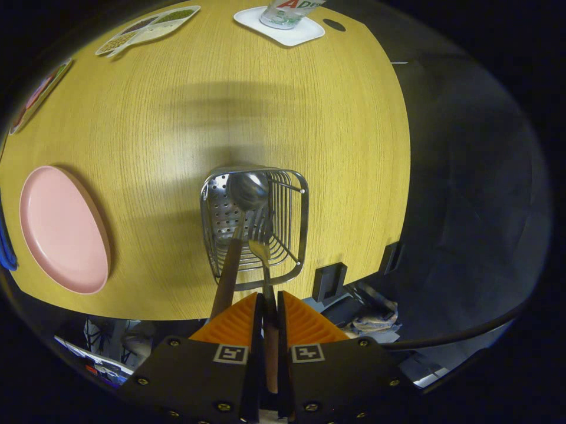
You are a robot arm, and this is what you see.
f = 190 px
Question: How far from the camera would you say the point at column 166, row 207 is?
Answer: Around 0.194m

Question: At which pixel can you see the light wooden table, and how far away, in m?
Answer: column 244, row 106, 0.196m

